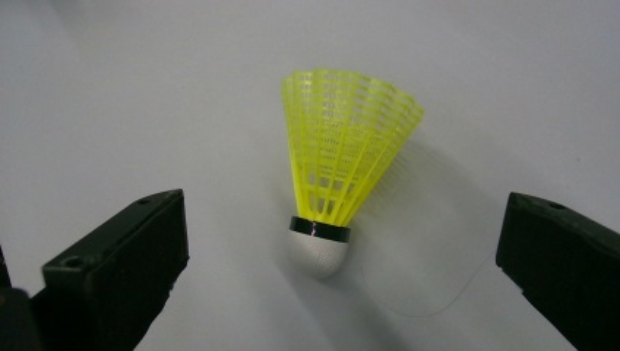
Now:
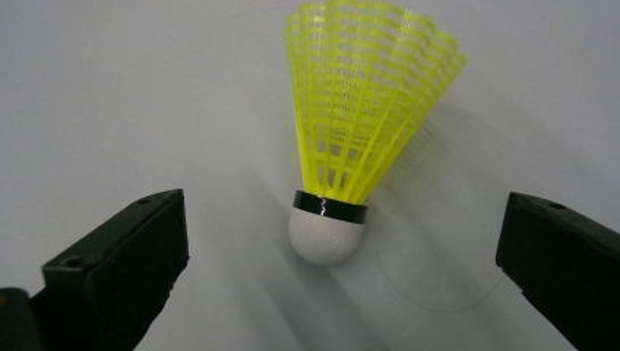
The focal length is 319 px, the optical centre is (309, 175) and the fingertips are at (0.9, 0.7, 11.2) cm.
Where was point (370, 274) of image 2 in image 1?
[355, 286]
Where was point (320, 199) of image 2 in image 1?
[311, 222]
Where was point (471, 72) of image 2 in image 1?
[436, 117]
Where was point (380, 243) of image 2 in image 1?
[363, 260]
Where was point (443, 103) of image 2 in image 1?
[414, 141]
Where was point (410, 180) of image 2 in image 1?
[387, 206]
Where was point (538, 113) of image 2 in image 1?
[494, 148]
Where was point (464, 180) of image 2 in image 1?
[433, 205]
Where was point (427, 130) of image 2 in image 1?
[401, 164]
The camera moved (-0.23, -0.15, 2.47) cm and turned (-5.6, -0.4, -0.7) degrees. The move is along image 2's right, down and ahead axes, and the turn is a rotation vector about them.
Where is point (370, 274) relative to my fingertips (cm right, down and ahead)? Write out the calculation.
In image 1: (355, 286)
Lens distortion: small
With the camera's turn undone = (355, 286) rotated by (5.6, 0.4, 0.7) degrees = (355, 253)
Shift in y = 253 - 274 = -21 px
Pixels from centre = 253 - 175 = 78 px
Depth = (focal length · move down - pixels from centre · move ahead) / shift = (319 · (-0.15) - 78 · 2.47) / (-21) = (-47.85 - 192.66) / (-21) = -240.51 / (-21) = 11.5 cm
Right of the camera = (x - centre x) · depth / focal length = (370 - 309) · 11.5 / 319 = 2.2 cm
Down from the camera = (y - centre y) · depth / focal length = (274 - 175) · 11.5 / 319 = 3.6 cm
From the fingertips = (right, down, depth) - fingertips = (2.2, 3.6, 11.5) - (0.9, 0.7, 11.2) = (1.3, 2.9, 0.3) cm
Between the fingers? no
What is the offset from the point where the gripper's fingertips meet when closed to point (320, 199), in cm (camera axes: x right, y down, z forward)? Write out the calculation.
In image 1: (311, 222)
Lens distortion: small
With the camera's turn undone = (311, 222) rotated by (5.6, 0.4, 0.7) degrees = (313, 191)
Shift in y = 191 - 199 = -8 px, too small to triangulate
Depth by eye ≈ 10.5 cm
Right of the camera = (x - centre x) · depth / focal length = (320 - 309) · 10.5 / 319 = 0.4 cm
Down from the camera = (y - centre y) · depth / focal length = (199 - 175) · 10.5 / 319 = 0.8 cm
From the fingertips = (right, down, depth) - fingertips = (0.4, 0.8, 10.5) - (0.9, 0.7, 11.2) = (-0.5, 0.1, -0.7) cm
Between the fingers? yes
